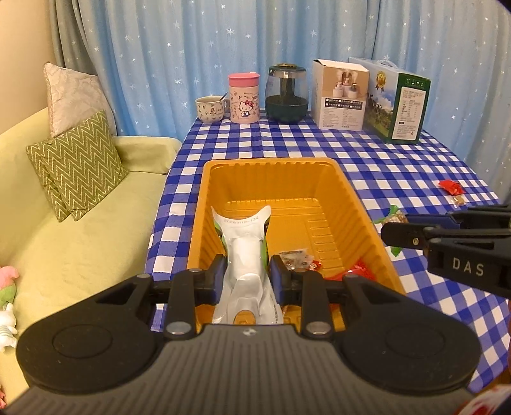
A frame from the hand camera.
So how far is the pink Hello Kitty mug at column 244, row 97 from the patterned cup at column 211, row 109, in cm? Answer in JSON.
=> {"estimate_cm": 9.9}
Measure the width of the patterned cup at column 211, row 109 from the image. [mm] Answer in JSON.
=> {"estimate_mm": 82}
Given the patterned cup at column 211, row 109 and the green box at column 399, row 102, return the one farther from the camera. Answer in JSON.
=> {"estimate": "patterned cup"}
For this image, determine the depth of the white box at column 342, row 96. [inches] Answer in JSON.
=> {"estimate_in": 21.8}
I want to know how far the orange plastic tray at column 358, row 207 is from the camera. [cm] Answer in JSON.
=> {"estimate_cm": 28.3}
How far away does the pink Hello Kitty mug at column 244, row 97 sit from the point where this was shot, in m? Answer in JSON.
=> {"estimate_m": 0.606}
